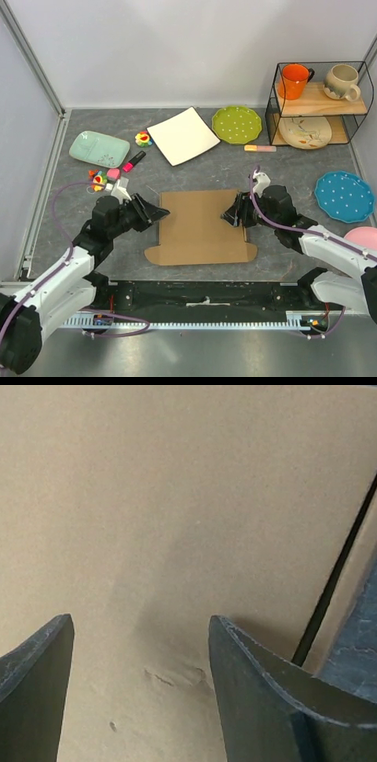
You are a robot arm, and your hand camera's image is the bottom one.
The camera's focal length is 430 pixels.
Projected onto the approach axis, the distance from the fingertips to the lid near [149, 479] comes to 5.7 cm.
